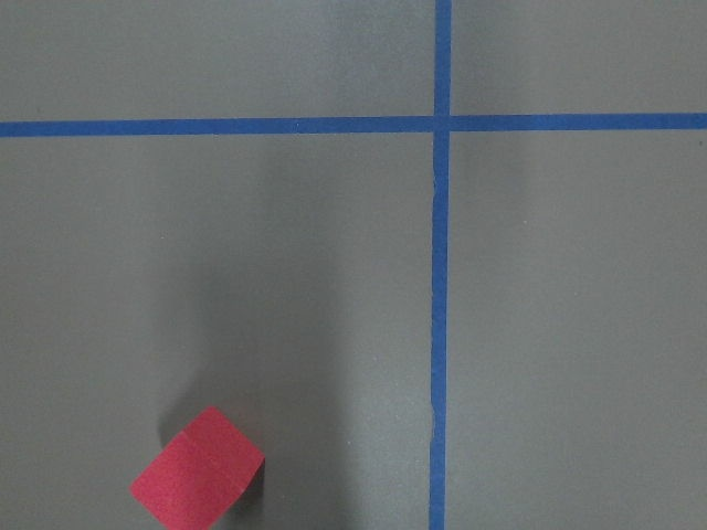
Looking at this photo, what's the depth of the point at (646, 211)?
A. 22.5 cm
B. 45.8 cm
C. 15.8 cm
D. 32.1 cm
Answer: D
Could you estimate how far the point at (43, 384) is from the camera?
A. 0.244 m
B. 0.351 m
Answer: B
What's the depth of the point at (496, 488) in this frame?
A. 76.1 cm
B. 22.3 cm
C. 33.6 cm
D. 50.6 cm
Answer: C
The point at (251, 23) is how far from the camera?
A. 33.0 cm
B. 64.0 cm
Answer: A
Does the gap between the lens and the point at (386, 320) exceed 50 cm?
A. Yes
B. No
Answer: B
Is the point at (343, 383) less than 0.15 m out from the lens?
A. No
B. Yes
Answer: A
